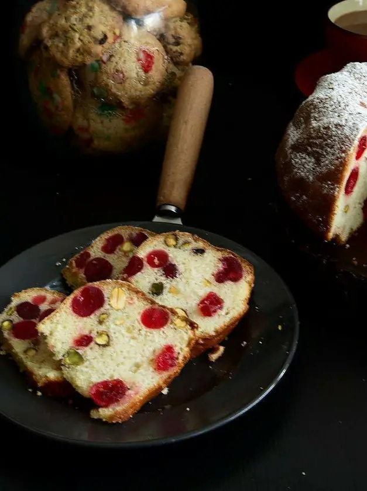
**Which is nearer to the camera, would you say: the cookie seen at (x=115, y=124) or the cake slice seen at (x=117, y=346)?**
The cake slice.

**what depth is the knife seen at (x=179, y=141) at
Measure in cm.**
About 65.7 centimetres.

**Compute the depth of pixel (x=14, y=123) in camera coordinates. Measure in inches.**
About 32.3 inches.

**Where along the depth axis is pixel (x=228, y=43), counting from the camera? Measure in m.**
About 0.862 metres.

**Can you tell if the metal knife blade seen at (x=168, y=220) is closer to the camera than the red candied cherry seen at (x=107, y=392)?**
No.

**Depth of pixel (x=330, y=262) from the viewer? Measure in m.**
About 0.589 metres.

